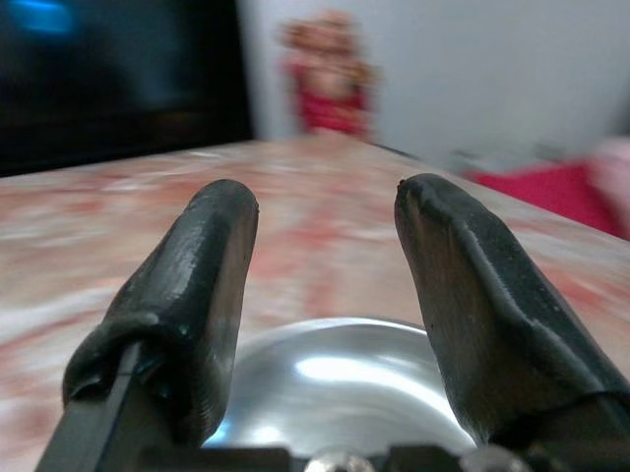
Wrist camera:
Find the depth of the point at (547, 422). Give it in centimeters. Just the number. 6.2
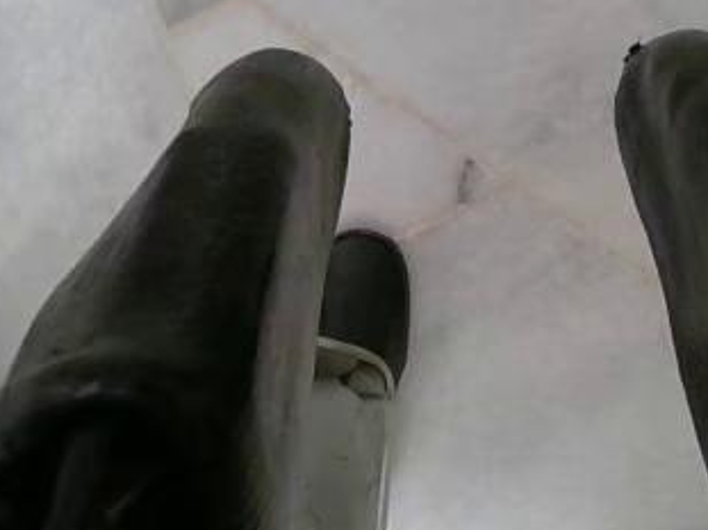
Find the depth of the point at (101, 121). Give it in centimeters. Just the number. 62.8
